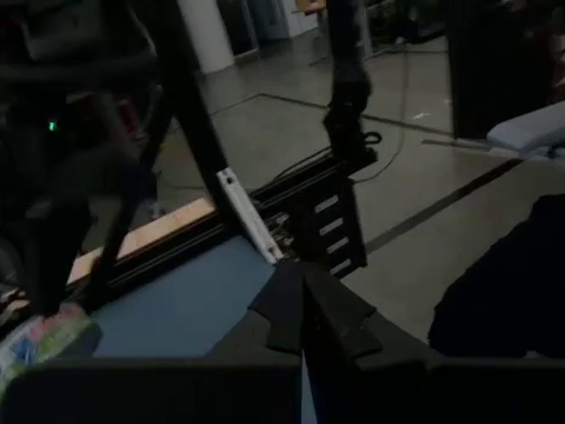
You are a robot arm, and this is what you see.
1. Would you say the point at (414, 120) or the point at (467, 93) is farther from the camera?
The farther one is the point at (414, 120).
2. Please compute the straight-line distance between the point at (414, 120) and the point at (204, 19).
Best guess: 3.54 metres.
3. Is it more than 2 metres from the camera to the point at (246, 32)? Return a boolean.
true
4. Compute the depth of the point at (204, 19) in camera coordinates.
Approximately 5.04 metres.
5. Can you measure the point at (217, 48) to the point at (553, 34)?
They're about 4.42 metres apart.
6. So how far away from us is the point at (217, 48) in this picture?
Approximately 5.23 metres.
